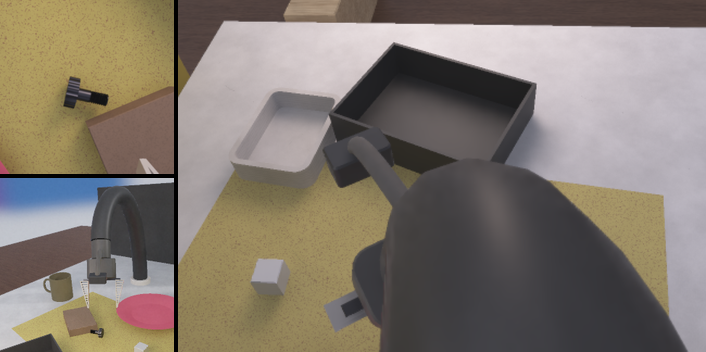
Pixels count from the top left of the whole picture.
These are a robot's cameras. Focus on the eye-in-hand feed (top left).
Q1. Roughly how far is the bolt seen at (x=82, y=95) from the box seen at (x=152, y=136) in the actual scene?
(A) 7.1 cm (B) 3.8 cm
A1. A

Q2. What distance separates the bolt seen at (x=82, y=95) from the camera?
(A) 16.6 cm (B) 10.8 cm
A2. A

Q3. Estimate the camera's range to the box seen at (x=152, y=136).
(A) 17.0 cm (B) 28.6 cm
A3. A

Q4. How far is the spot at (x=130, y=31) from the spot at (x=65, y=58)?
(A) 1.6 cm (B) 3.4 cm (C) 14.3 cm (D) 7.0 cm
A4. D

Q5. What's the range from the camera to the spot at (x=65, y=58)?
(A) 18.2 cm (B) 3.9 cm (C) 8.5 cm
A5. A

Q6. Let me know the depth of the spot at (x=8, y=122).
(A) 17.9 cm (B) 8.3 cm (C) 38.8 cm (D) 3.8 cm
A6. A

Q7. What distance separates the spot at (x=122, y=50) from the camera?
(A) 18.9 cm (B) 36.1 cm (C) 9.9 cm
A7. A

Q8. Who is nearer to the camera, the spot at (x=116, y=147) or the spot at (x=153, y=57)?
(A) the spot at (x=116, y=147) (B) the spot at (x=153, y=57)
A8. A

